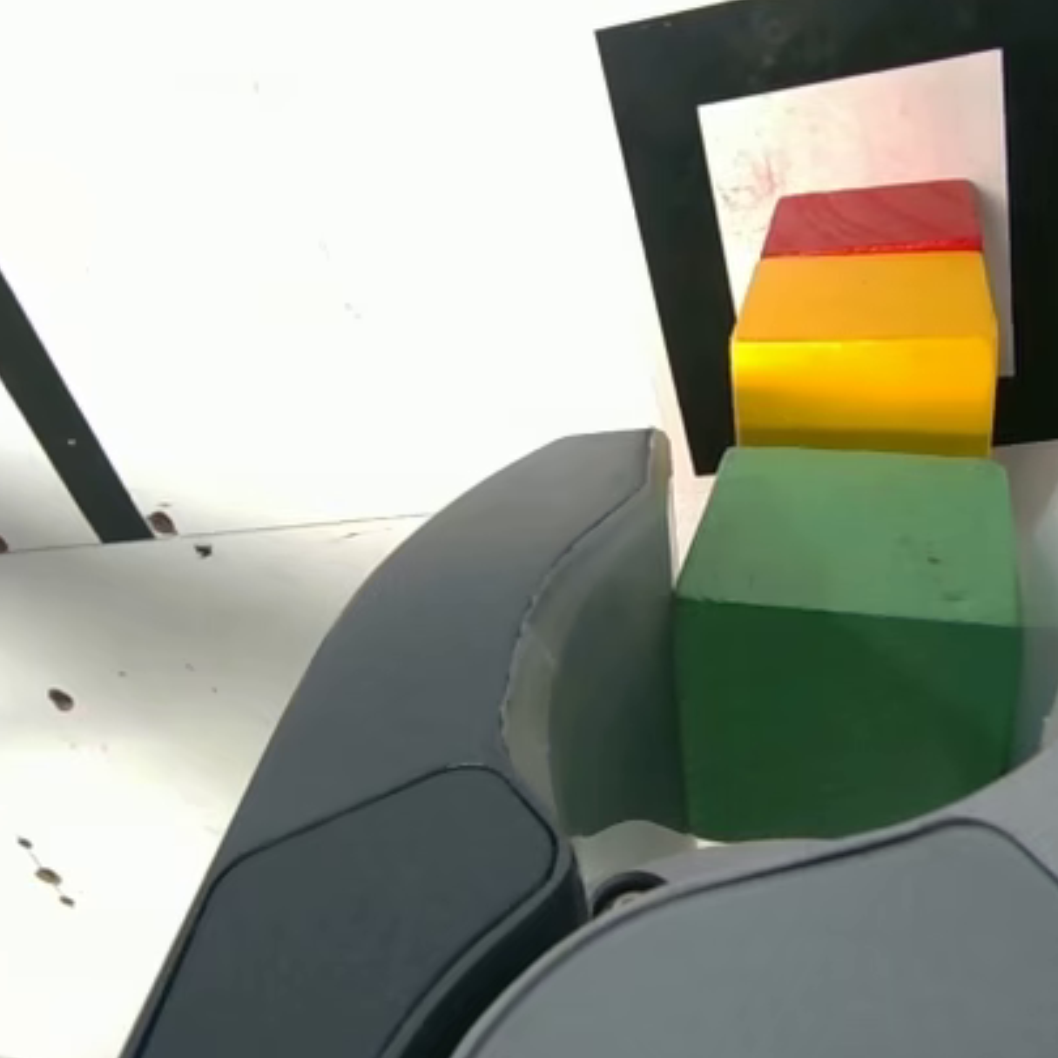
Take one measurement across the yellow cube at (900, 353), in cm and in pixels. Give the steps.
Real size: about 3.9 cm
Edge pixels: (732, 353), (996, 353)
Size in pixels = 996 - 732 = 264 px
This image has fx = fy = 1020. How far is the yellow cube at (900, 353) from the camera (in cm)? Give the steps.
Depth = focal length * real size / size in pixels = 1020 * 3.9 / 264 = 15.1 cm
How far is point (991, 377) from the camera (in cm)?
14.9
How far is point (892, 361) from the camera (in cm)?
15.1
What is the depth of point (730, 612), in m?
0.114
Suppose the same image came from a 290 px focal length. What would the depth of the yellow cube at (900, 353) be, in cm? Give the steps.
Depth = focal length * real size / size in pixels = 290 * 3.9 / 264 = 4.3 cm
